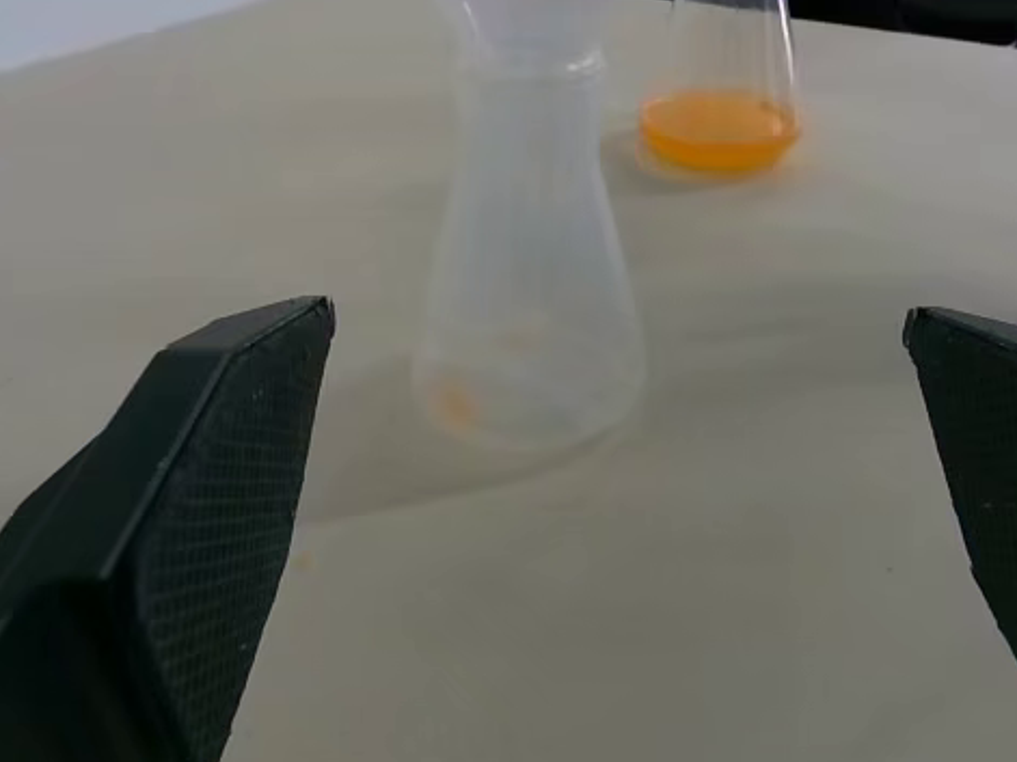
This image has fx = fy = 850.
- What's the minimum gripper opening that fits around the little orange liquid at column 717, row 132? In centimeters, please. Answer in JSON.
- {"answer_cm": 4.3}
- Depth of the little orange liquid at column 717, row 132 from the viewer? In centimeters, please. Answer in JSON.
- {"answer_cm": 44.4}
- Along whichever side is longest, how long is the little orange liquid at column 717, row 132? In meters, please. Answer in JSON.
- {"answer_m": 0.083}
